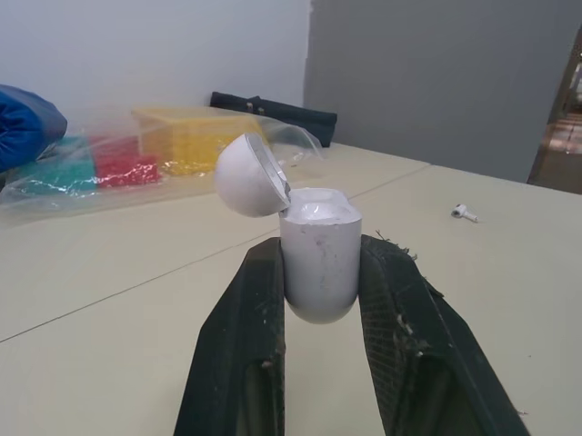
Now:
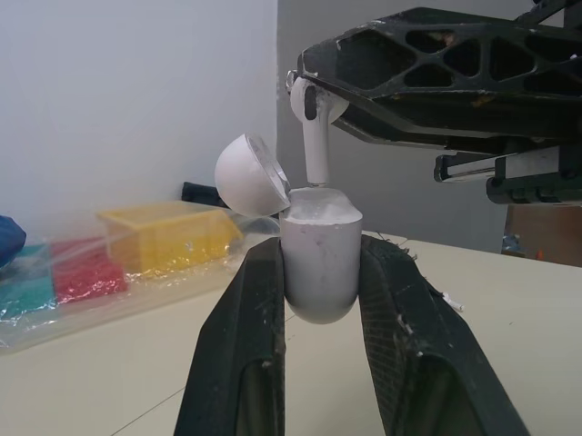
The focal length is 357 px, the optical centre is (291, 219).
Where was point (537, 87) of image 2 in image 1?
moved
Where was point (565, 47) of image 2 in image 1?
out of view
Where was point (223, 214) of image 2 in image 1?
[252, 120]
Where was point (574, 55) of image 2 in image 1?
moved
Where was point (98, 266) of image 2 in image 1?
[136, 153]
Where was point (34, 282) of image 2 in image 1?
[79, 159]
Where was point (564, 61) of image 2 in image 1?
moved
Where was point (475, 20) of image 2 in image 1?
moved
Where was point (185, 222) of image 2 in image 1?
[217, 121]
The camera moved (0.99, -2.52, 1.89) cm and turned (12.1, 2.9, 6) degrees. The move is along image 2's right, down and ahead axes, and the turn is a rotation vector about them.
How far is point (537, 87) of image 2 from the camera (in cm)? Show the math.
In image 1: it moved, so can't triangulate
Estimated depth ≈ 7.3 cm
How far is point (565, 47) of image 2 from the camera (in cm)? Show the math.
In image 1: out of view, so can't triangulate
Estimated depth ≈ 7.4 cm
